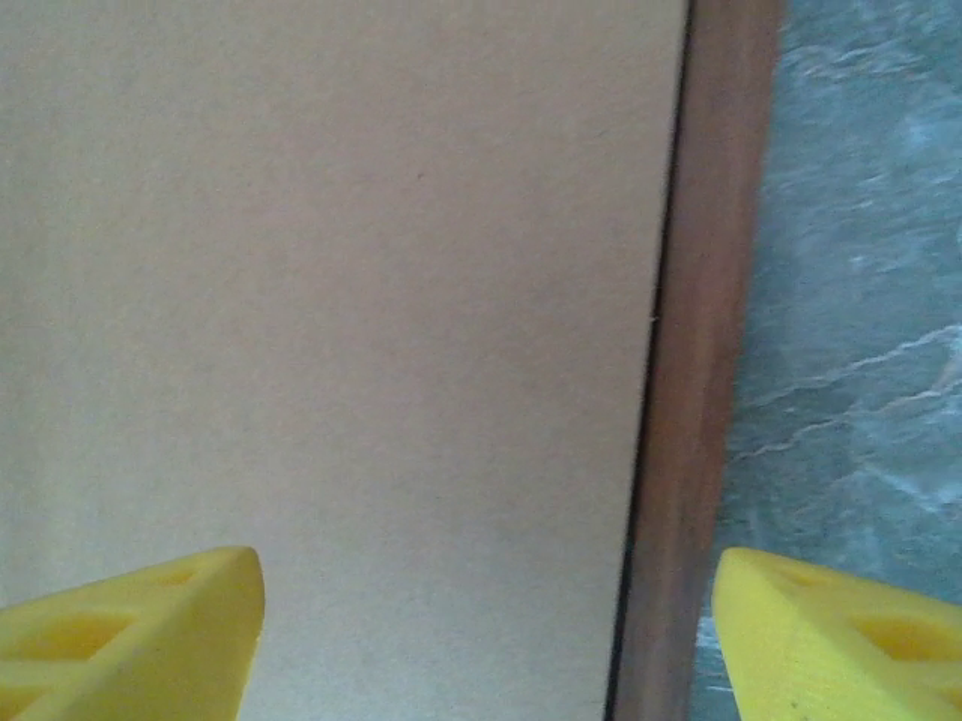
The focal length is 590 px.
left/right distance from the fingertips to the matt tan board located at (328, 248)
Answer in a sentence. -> The left/right displacement of the matt tan board located at (328, 248) relative to the tool tip is 4.1 cm to the left.
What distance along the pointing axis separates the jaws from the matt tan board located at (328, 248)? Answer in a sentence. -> The matt tan board located at (328, 248) lies ahead of the gripper tips, along the gripper axis, by 7.7 cm.
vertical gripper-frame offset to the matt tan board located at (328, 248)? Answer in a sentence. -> In the wrist camera image, the vertical offset of the matt tan board located at (328, 248) from the gripper's pointing line is 3.2 cm up.
